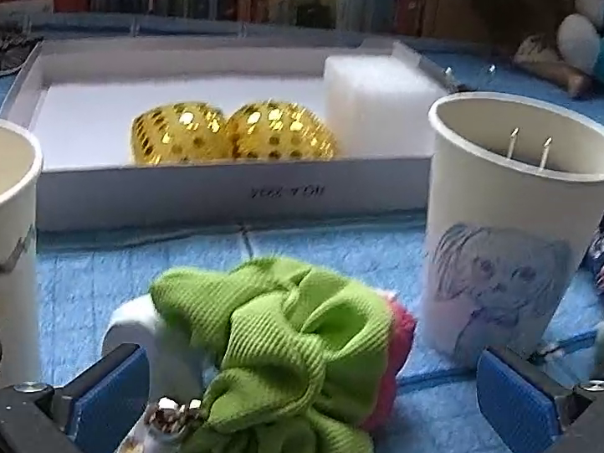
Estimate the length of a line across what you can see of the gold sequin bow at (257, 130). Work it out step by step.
True size ≈ 10.6 cm
Opposite edges: (131, 134), (328, 129)
Apparent size = √((328 - 131)² + (134 - 129)²) = 197 px
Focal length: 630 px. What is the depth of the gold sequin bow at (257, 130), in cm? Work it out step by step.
Depth = focal length · true size / apparent size = 630 · 10.6 / 197 = 33.9 cm
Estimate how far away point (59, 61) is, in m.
0.448
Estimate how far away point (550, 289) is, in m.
0.216
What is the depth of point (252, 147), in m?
0.320
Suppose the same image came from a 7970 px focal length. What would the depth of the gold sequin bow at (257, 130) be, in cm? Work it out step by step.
Depth = focal length · true size / apparent size = 7970 · 10.6 / 197 = 428.8 cm
